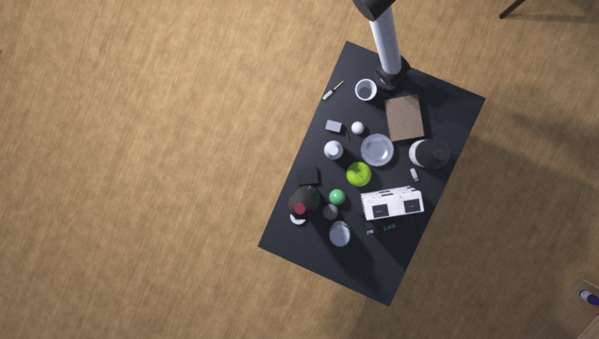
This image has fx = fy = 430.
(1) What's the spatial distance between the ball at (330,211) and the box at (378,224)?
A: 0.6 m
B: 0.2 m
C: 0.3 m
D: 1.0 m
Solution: B
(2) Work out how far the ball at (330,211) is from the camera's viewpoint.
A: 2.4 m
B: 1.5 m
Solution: B
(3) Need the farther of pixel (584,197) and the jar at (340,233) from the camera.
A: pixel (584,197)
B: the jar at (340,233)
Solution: A
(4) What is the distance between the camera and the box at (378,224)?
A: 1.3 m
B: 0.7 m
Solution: A
